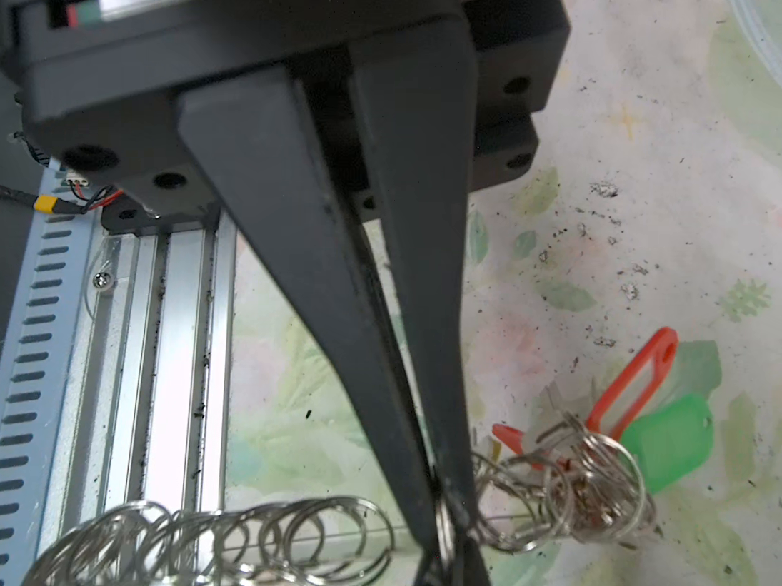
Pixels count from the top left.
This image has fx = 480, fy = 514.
Hey, is the green plastic tag seen at (671, 437) within 29 centimeters of your fingertips right now? Yes or no?
Answer:
Yes.
Sideways distance, fingertips to the grooved aluminium rail seen at (164, 320) in centimeters? Just the number. Positive means right.
Answer:
-16.9
How far forward is the grooved aluminium rail seen at (164, 320), measured from the fingertips along where the gripper points in centimeters? Just the number.
Answer:
19.2
